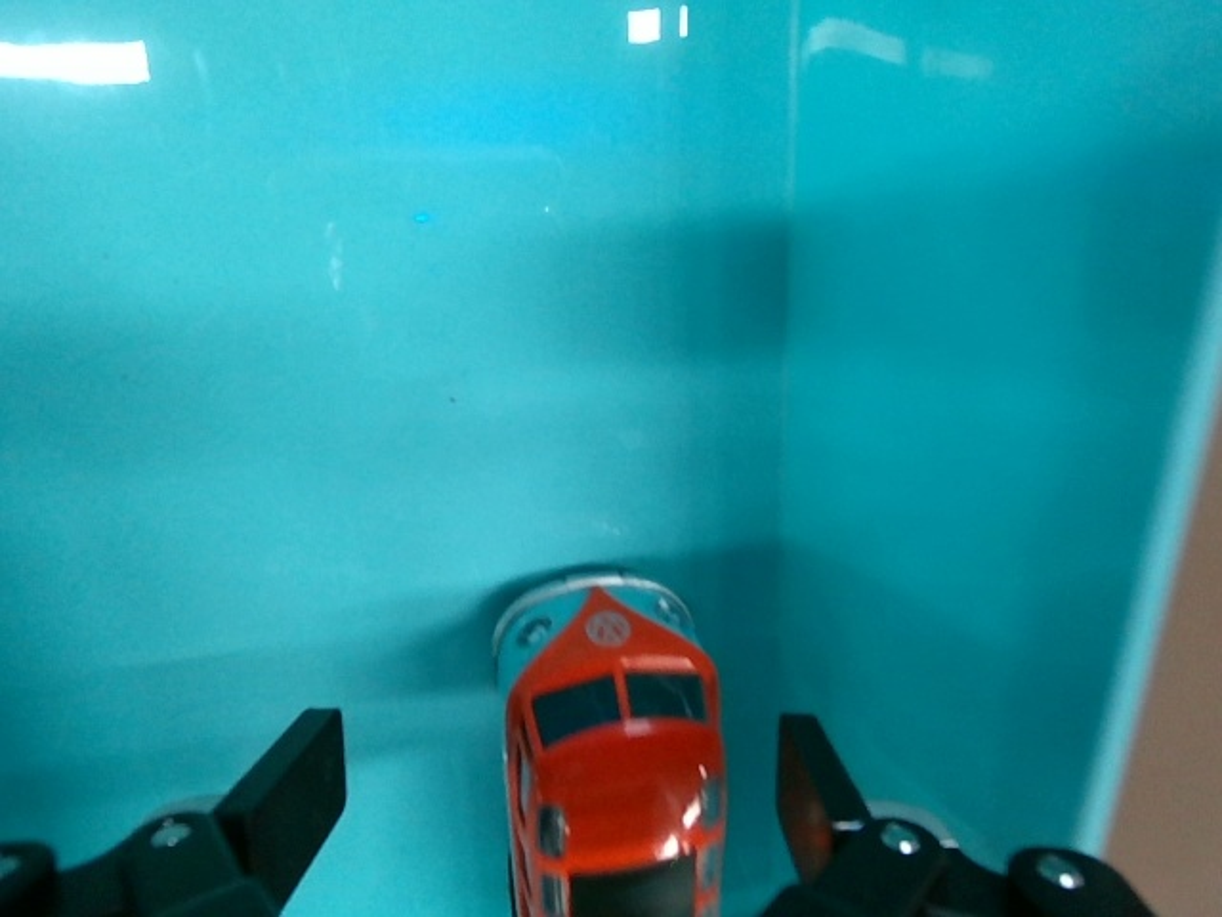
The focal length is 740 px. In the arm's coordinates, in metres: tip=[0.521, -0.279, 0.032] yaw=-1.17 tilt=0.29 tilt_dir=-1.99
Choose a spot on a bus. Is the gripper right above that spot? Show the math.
Bus: at (611, 765)
Where the gripper would land: (567, 730)
Offset right in the image ≈ 0.007 m
Offset up in the image ≈ 0.004 m
Image right, in the arm's axes = (cos(yaw), sin(yaw)) = (cos(-1.17), sin(-1.17)) = (0.390, -0.921)
Image up, in the arm's axes = (-sin(yaw), cos(yaw)) = (0.921, 0.390)
Move = offset right × image right + offset up × image up = 0.007 × (0.390, -0.921) + 0.004 × (0.921, 0.390) = (0.006, -0.005) m
Goal = tip + move = (0.521, -0.279) + (0.006, -0.005) = (0.527, -0.284) m
Length of the move = √(0.006² + (-0.005)²) = 0.008 m
Lined up (within 0.02 m)? 0.008 < 0.02, so yes
